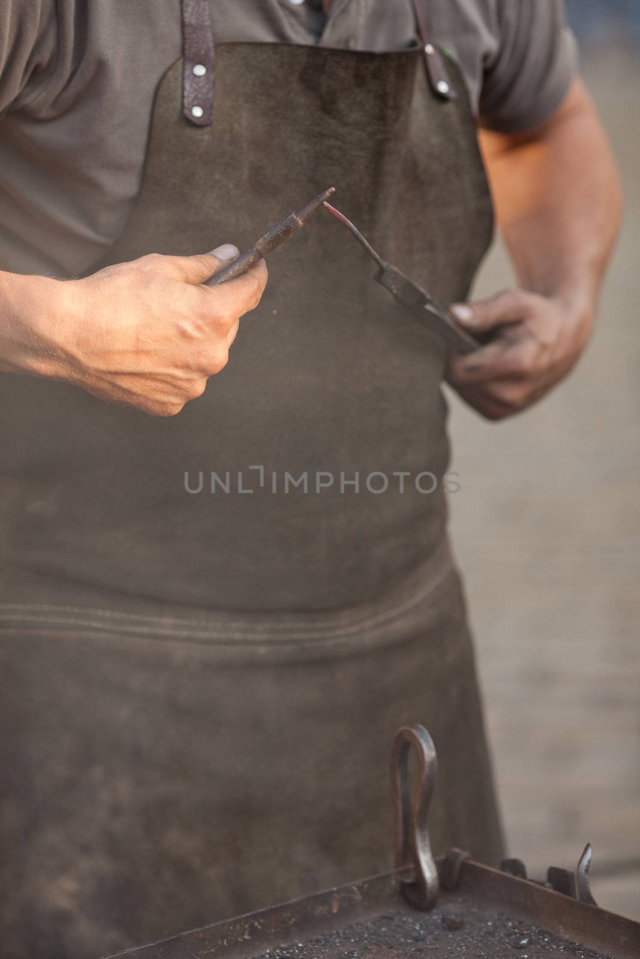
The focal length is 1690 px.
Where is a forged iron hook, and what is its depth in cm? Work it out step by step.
Location: (414, 814)
Opposite edges: (409, 726), (418, 908)
Size in the image = √((418 − 409)² + (908 − 726)²) = 182 px
Real size ≈ 12.5 cm
Distance from the camera = focal length × real size ÷ size in the image = 1690 × 12.5 ÷ 182 = 116.1 cm
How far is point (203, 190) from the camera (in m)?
1.22
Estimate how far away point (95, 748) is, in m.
1.26
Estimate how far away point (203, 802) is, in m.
1.28
